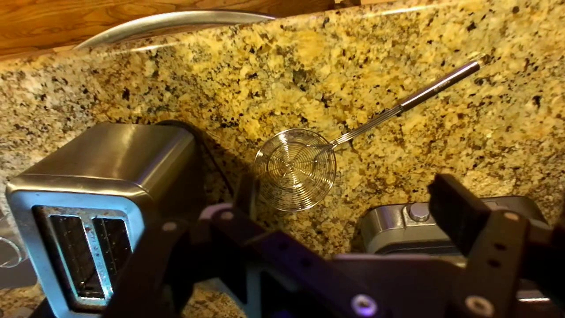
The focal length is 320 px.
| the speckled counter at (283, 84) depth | 0.50m. |
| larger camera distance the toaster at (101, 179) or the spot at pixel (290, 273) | The toaster at (101, 179). |
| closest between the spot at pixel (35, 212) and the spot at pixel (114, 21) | The spot at pixel (35, 212). |
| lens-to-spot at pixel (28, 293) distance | 0.75m. |
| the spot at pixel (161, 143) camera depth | 0.48m. |
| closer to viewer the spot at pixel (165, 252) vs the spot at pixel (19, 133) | The spot at pixel (165, 252). |
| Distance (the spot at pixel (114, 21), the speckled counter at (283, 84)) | 1.15m. |
